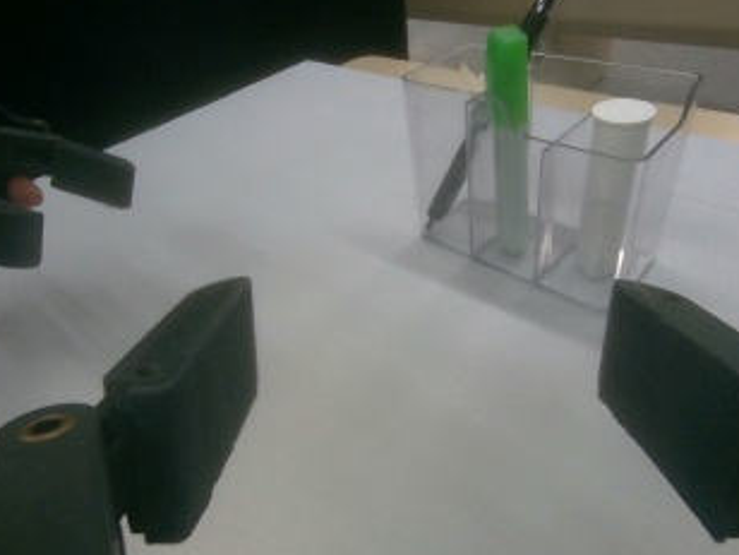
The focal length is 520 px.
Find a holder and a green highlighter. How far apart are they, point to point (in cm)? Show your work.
Holder: pixel (560, 224), depth ≈ 24.9 cm
Green highlighter: pixel (507, 39), depth ≈ 24.1 cm
Gap across the image ≈ 8.9 cm
Depth gap = 24.9 - 24.1 = 0.8 cm
Straight-line distance = sqrt(gap across the image^2 + depth gap^2) = sqrt(8.9^2 + 0.8^2) = 8.9 cm
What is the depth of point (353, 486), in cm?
20.8
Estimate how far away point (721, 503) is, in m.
0.072
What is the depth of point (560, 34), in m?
1.572
